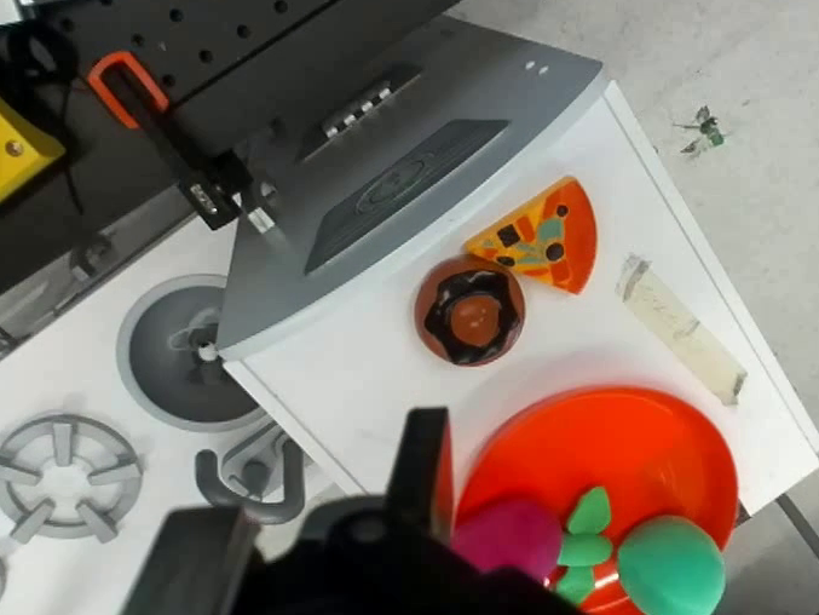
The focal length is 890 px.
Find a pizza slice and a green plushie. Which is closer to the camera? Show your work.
Pizza slice: at (543, 235), depth: about 47.1 cm
Green plushie: at (670, 573), depth: about 53.2 cm
Comparison: 47.1 < 53.2
Closer: pizza slice
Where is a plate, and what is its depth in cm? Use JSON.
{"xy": [610, 427], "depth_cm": 54.0}
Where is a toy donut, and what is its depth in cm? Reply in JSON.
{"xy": [471, 311], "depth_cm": 46.7}
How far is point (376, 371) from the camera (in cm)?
49.3
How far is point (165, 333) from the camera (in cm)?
86.0
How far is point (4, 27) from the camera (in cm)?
47.1
